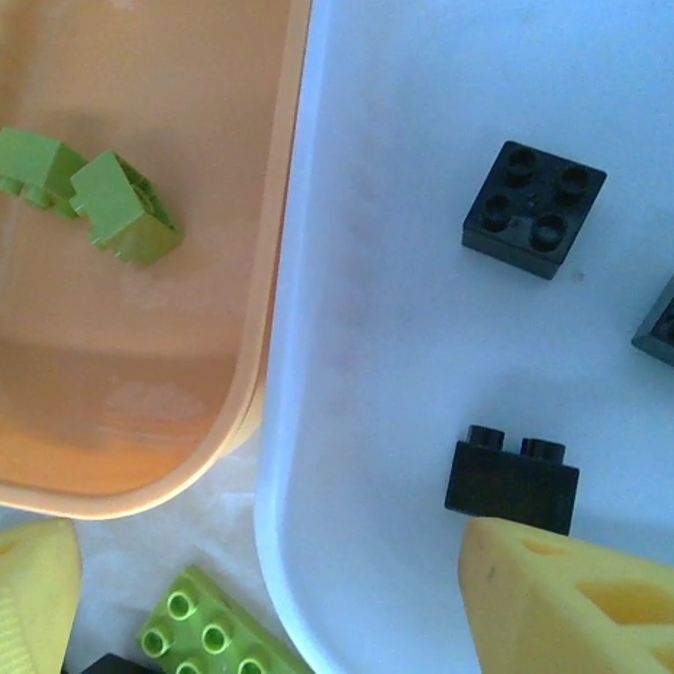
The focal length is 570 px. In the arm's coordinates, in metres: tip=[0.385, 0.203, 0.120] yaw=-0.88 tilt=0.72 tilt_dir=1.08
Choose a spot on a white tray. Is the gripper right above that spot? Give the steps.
White tray: at (383, 341)
Where the gripper would land: (366, 498)
Error right in the image ≈ 0.008 m
Error up in the image ≈ 0.053 m
Image right, in the arm's axes = (cos(yaw), sin(yaw)) = (cos(-0.88), sin(-0.88)) = (0.637, -0.771)
Image up, in the arm's axes = (-sin(yaw), cos(yaw)) = (0.771, 0.637)
Move = error right × image right + error up × image up = 0.008 × (0.637, -0.771) + 0.053 × (0.771, 0.637) = (0.046, 0.028) m
Target = tip + move = (0.385, 0.203) + (0.046, 0.028) = (0.431, 0.231) m
Length of the move = √(0.046² + 0.028²) = 0.054 m
Lined up (within 0.02 m)? 0.054 ≥ 0.02, so no
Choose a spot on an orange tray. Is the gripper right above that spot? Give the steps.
Orange tray: at (93, 370)
Where the gripper would land: (366, 498)
Error right in the image ≈ -0.108 m
Error up in the image ≈ 0.049 m
Image right, in the arm's axes = (cos(yaw), sin(yaw)) = (cos(-0.88), sin(-0.88)) = (0.637, -0.771)
Image up, in the arm's axes = (-sin(yaw), cos(yaw)) = (0.771, 0.637)
Move = error right × image right + error up × image up = -0.108 × (0.637, -0.771) + 0.049 × (0.771, 0.637) = (-0.031, 0.114) m
Target = tip + move = (0.385, 0.203) + (-0.031, 0.114) = (0.354, 0.317) m
Length of the move = √((-0.031)² + 0.114²) = 0.118 m
Lined up (within 0.02 m)? 0.118 ≥ 0.02, so no
